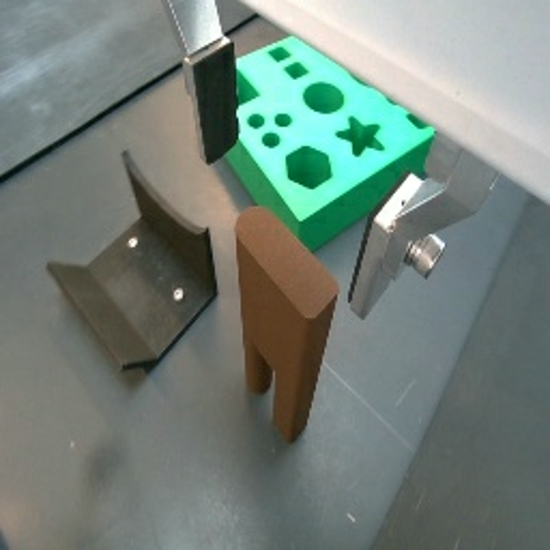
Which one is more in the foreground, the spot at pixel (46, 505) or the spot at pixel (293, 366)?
It looks like the spot at pixel (293, 366) is nearer.
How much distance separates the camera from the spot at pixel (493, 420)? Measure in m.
It's about 0.247 m away.
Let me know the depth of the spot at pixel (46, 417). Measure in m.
That's 0.285 m.
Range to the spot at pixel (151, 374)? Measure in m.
Estimated at 0.304 m.
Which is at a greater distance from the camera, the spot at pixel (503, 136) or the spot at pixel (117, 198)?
The spot at pixel (117, 198) sits farther back.
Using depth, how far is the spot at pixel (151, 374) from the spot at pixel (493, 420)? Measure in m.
That's roughly 0.280 m.
